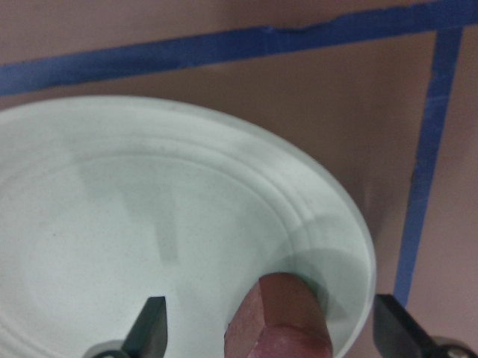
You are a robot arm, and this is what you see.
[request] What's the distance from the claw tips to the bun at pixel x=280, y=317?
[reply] 0.7 inches
